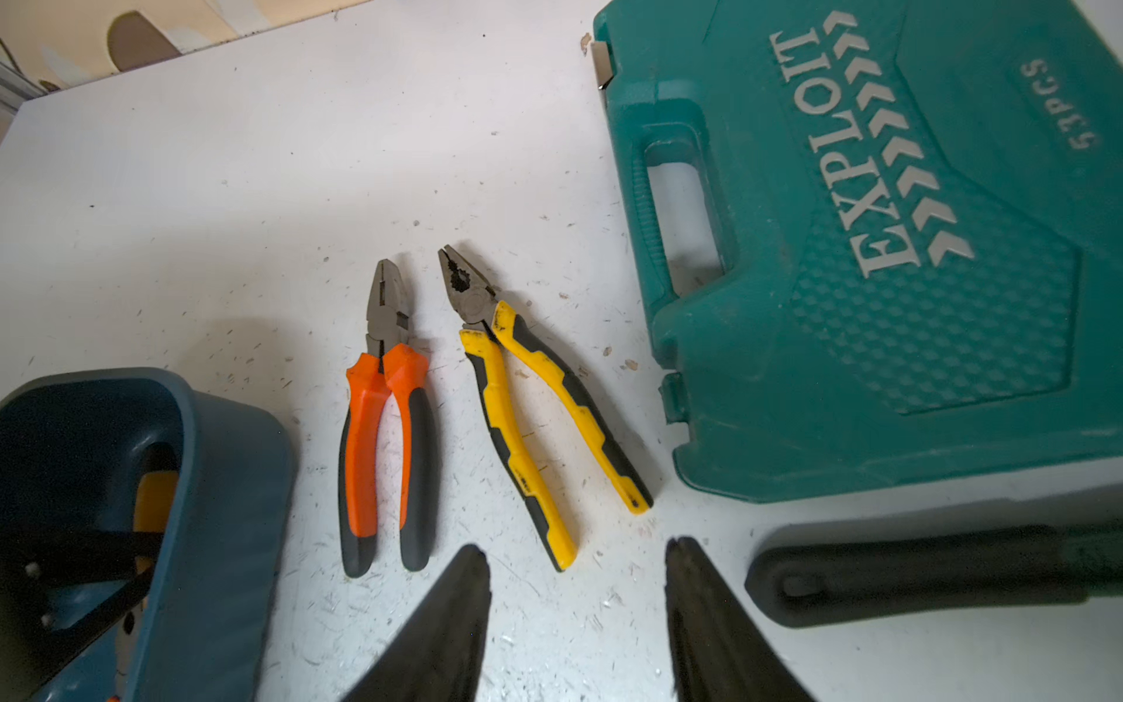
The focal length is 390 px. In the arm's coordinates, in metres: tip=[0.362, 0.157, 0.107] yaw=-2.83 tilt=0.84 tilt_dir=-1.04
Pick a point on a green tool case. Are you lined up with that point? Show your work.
Green tool case: pixel (898, 344)
Going straight down, the gripper lands at: (628, 537)
Offset right in the picture ≈ 0.100 m
Offset up in the picture ≈ 0.063 m
Picture right, in the arm's axes = (cos(yaw), sin(yaw)) = (cos(-2.83), sin(-2.83)) = (-0.952, -0.307)
Picture up, in the arm's axes = (-sin(yaw), cos(yaw)) = (0.307, -0.952)
Move = offset right · picture right + offset up · picture up = 0.100 · (-0.952, -0.307) + 0.063 · (0.307, -0.952) = (-0.076, -0.091) m
Goal = tip + move = (0.362, 0.157) + (-0.076, -0.091) = (0.286, 0.066) m
Length of the move = √((-0.076)² + (-0.091)²) = 0.119 m
Lined up (within 0.02 m)? 0.119 ≥ 0.02, so no
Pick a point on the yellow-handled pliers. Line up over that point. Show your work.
Yellow-handled pliers: pixel (493, 323)
Going straight down, the gripper lands at: (628, 537)
Offset right in the picture ≈ -0.067 m
Offset up in the picture ≈ 0.099 m
Picture right, in the arm's axes = (cos(yaw), sin(yaw)) = (cos(-2.83), sin(-2.83)) = (-0.952, -0.307)
Picture up, in the arm's axes = (-sin(yaw), cos(yaw)) = (0.307, -0.952)
Move = offset right · picture right + offset up · picture up = -0.067 · (-0.952, -0.307) + 0.099 · (0.307, -0.952) = (0.094, -0.074) m
Goal = tip + move = (0.362, 0.157) + (0.094, -0.074) = (0.456, 0.083) m
Length of the move = √(0.094² + (-0.074)²) = 0.120 m
Lined up before moving (within 0.02 m)? 0.120 ≥ 0.02, so no
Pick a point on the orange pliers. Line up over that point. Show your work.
Orange pliers: pixel (392, 369)
Going straight down, the gripper lands at: (628, 537)
Offset right in the picture ≈ -0.124 m
Offset up in the picture ≈ 0.078 m
Picture right, in the arm's axes = (cos(yaw), sin(yaw)) = (cos(-2.83), sin(-2.83)) = (-0.952, -0.307)
Picture up, in the arm's axes = (-sin(yaw), cos(yaw)) = (0.307, -0.952)
Move = offset right · picture right + offset up · picture up = -0.124 · (-0.952, -0.307) + 0.078 · (0.307, -0.952) = (0.142, -0.036) m
Goal = tip + move = (0.362, 0.157) + (0.142, -0.036) = (0.504, 0.121) m
Length of the move = √(0.142² + (-0.036)²) = 0.146 m
Lined up before moving (within 0.02 m)? 0.146 ≥ 0.02, so no
